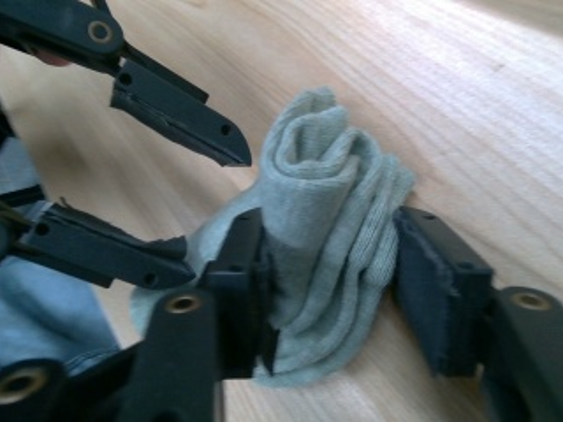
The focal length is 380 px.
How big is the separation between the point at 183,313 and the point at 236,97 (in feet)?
0.378

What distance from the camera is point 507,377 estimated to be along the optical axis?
5.9 centimetres

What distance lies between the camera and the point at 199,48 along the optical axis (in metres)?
0.178

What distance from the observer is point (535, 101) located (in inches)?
4.04

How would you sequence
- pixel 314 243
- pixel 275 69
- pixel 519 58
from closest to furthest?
pixel 314 243 → pixel 519 58 → pixel 275 69

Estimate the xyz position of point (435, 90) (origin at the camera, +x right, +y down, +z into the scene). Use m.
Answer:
(0.048, -0.038, 0.118)

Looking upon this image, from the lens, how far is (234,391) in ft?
0.397

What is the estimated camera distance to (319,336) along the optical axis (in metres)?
0.090

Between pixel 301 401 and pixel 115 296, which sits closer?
pixel 301 401

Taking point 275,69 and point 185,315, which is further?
point 275,69

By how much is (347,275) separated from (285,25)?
0.375 ft

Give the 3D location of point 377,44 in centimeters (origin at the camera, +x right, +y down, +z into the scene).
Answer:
(3.4, -5.9, 13.3)

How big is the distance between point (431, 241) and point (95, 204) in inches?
6.23

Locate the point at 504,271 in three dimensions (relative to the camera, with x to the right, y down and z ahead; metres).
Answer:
(0.057, 0.016, 0.095)

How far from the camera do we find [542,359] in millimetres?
49

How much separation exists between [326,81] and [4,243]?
0.108 metres

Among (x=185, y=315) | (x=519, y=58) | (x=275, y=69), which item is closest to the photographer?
(x=185, y=315)

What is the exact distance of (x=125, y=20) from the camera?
0.709 ft

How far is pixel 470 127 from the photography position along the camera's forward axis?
4.30 inches

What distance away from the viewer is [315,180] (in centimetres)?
8.0
